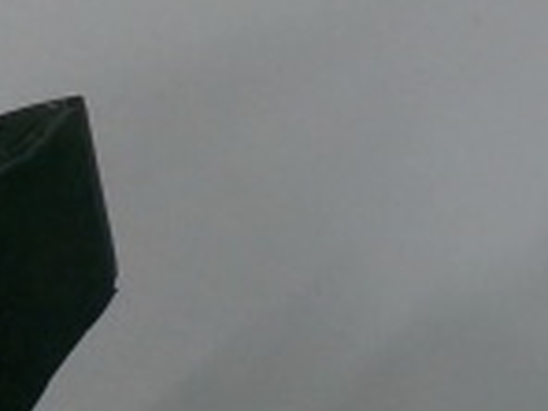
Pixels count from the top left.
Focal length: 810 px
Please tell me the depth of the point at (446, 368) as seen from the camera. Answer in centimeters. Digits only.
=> 13.0
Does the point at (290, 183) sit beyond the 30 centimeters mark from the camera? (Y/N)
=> N.
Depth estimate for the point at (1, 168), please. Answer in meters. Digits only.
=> 0.077
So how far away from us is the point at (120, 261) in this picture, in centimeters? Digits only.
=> 14.4
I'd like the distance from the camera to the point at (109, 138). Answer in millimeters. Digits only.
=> 156
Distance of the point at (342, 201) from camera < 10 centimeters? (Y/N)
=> N.
